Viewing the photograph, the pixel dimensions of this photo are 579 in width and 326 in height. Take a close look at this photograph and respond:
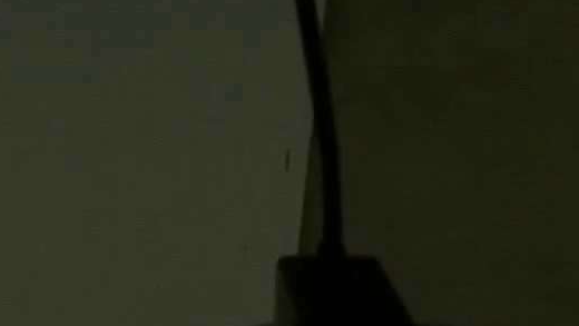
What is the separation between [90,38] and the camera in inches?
9.08

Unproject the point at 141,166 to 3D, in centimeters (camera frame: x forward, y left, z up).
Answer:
(25.5, 4.7, -0.1)

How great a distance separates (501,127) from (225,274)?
0.335 ft

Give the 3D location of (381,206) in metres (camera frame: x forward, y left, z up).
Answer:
(0.282, -0.030, -0.015)

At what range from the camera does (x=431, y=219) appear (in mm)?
287

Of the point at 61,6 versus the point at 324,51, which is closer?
the point at 61,6

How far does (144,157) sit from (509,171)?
120mm

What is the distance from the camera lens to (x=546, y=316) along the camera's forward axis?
0.317 metres

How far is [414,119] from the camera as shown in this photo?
0.868ft

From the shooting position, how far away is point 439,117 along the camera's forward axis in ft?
0.869

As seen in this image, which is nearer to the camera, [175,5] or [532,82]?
[175,5]

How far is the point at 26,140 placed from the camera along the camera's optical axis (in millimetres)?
247

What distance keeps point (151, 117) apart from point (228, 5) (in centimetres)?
4.2

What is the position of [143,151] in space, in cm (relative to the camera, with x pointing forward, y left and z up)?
(25.2, 4.6, 0.4)

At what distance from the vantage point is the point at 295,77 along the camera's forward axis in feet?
0.796

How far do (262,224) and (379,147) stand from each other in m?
0.045

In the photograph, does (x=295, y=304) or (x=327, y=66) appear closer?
(x=295, y=304)

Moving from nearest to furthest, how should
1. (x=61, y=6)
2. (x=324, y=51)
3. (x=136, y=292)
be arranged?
(x=61, y=6)
(x=324, y=51)
(x=136, y=292)

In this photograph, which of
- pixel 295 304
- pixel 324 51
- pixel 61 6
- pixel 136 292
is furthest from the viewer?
pixel 136 292

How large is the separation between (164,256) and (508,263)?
123 mm

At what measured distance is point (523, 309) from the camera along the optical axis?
1.030 feet

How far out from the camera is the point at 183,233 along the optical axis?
0.886 feet

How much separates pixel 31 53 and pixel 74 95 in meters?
0.017
